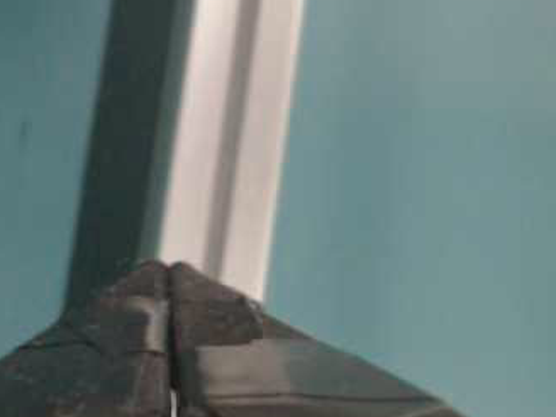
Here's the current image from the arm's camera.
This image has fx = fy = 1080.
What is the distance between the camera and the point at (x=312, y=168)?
355 millimetres
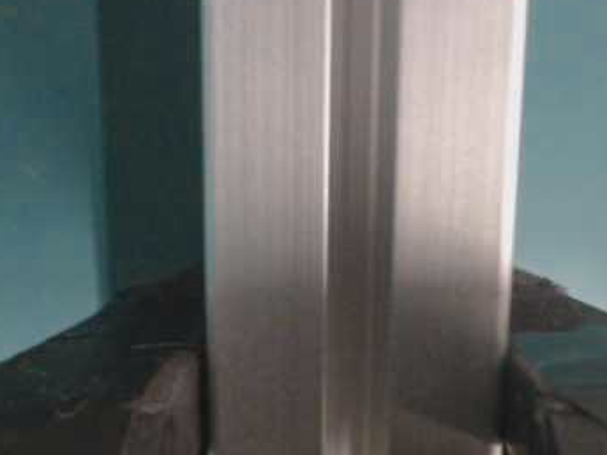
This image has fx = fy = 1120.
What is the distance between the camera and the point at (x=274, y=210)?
108 millimetres
